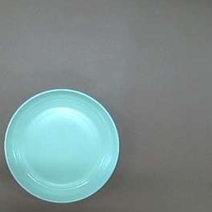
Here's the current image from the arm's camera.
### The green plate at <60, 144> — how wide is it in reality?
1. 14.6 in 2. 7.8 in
2

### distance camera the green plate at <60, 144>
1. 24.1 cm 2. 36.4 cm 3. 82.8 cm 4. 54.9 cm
4

